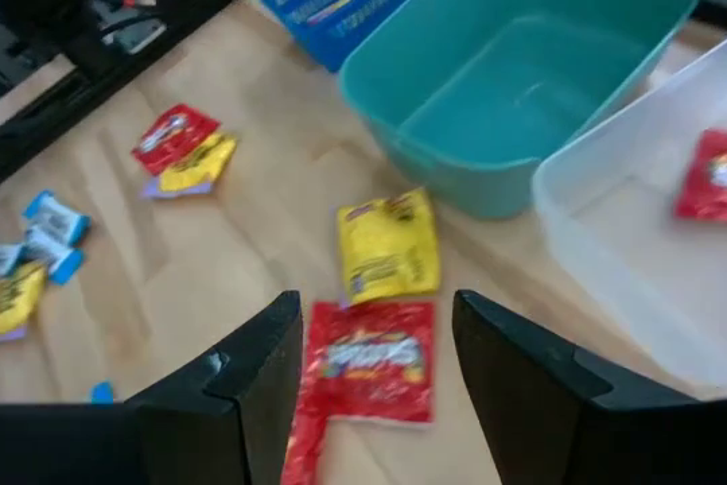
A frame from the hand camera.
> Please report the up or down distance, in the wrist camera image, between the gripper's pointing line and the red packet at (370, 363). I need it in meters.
down 0.106 metres
